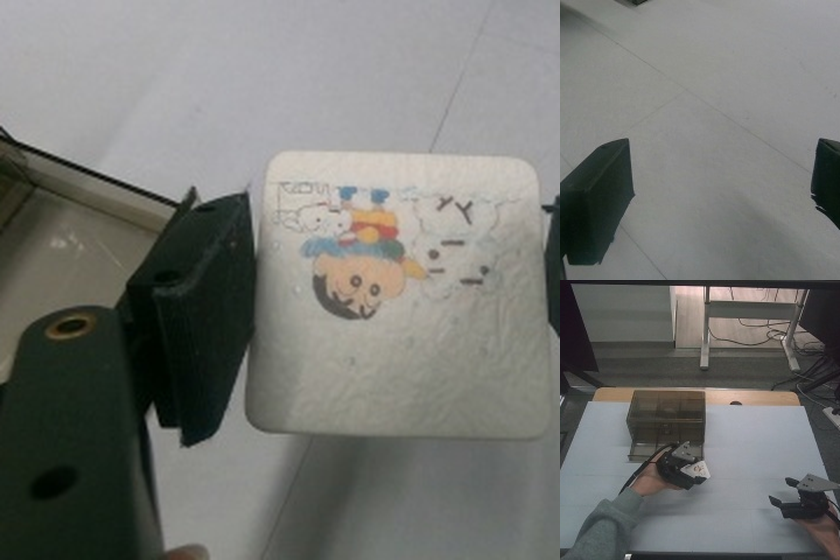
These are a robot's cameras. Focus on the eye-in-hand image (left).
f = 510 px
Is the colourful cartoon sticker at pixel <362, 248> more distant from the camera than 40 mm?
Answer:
yes
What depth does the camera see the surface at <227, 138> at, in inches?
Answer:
7.5 in from the camera.
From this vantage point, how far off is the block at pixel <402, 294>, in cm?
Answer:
The depth is 8.7 cm.
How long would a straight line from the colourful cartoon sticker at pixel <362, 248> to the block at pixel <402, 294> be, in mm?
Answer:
It comes to 11 mm.
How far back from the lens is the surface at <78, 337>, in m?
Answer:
Close to 0.069 m.
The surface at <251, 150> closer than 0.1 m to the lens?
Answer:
no
